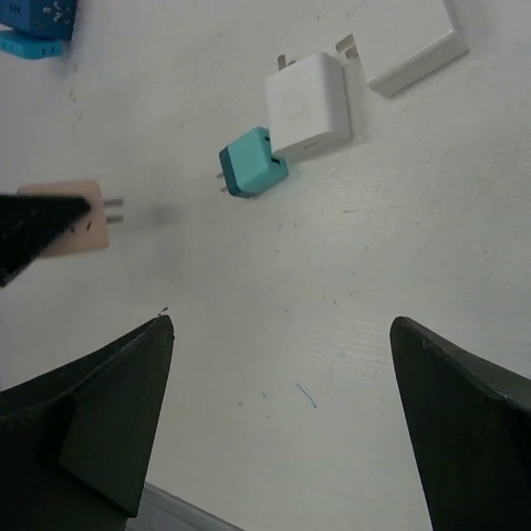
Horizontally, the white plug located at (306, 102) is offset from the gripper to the right.
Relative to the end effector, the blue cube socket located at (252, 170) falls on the left.
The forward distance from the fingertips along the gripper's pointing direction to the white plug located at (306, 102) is 19 cm.
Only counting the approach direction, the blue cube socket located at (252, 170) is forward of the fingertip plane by 19 cm.
